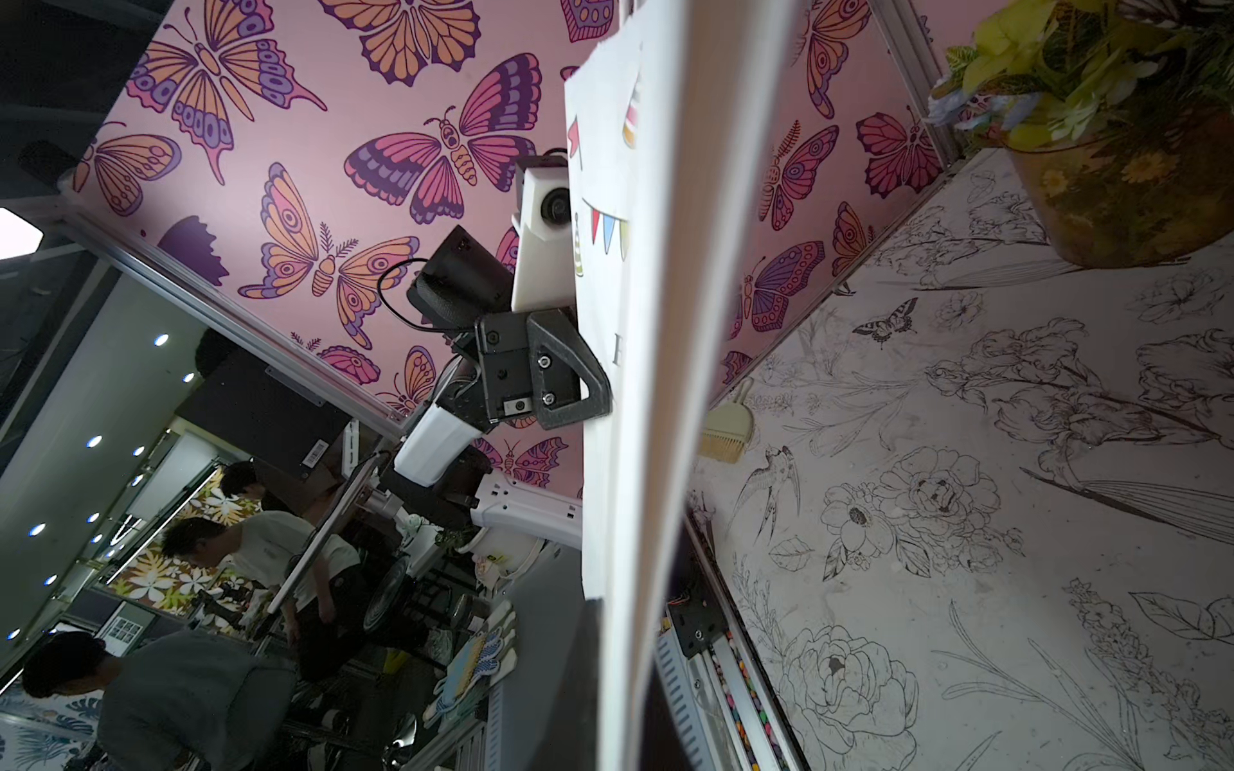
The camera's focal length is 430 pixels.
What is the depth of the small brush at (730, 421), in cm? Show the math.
True size ~ 14.3 cm
Edges: (720, 460), (741, 383)
Size in pixels = sqrt((741 - 720)**2 + (460 - 383)**2) = 80 px
Distance = focal length * true size / size in pixels = 430 * 14.3 / 80 = 76.9 cm
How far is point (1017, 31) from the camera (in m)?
0.400
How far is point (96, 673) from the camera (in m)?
1.750
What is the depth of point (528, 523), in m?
0.533
